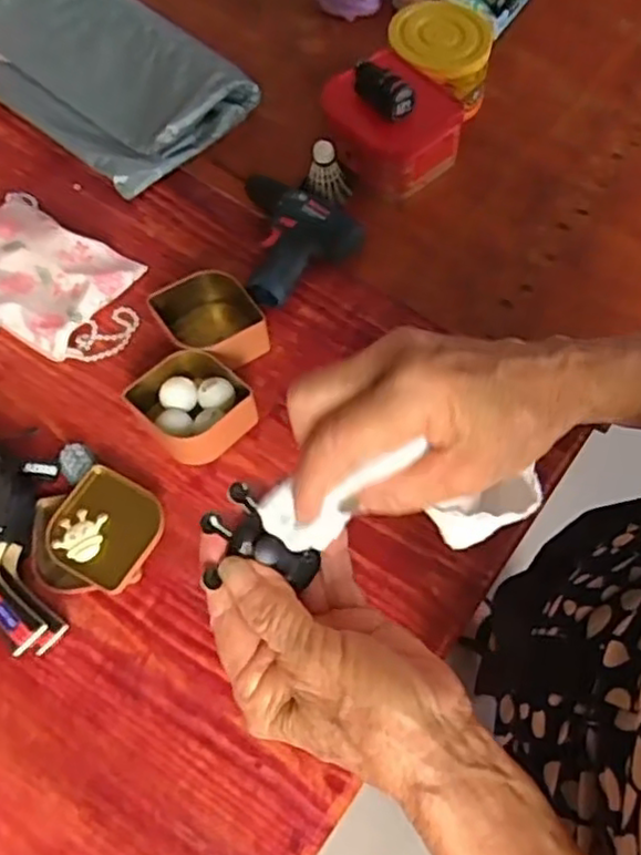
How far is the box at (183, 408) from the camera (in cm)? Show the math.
Edges: (161, 360), (232, 447)
True span ~ 11.9 cm
Span in pixels = sqrt((232 - 161)**2 + (447 - 360)**2) = 112 px
Focal length ~ 730 px
Depth = focal length * true span / span in pixels = 730 * 11.9 / 112 = 77.6 cm
